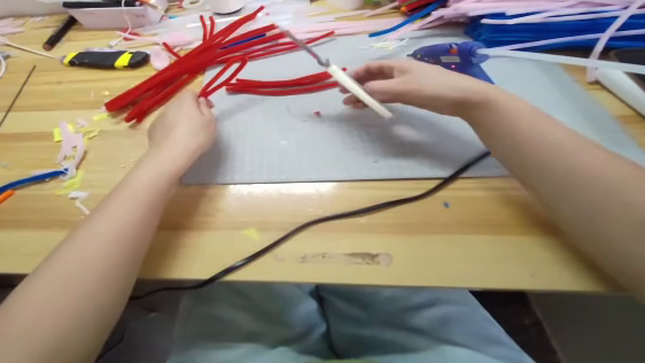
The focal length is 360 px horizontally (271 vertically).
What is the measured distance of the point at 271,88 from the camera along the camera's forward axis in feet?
1.476

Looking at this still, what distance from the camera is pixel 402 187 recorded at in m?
0.392

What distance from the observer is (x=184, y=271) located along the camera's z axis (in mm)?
350

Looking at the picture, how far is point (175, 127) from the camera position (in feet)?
1.079

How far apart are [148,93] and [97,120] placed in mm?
82

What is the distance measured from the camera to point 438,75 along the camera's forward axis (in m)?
0.324

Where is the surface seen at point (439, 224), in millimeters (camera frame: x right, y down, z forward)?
(99, 43, 378)

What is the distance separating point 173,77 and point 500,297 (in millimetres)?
569

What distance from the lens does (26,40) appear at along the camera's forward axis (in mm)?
521

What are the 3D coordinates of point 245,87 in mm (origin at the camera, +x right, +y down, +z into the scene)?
(-98, -156, 444)

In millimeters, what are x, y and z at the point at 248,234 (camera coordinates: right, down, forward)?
(-71, 61, 366)

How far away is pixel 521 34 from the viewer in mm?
453

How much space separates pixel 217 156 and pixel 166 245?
123 mm

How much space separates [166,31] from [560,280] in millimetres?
611

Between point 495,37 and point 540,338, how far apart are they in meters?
0.486

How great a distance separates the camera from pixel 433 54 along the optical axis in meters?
0.414

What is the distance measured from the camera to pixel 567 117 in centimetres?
44.0

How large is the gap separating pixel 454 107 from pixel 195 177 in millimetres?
271
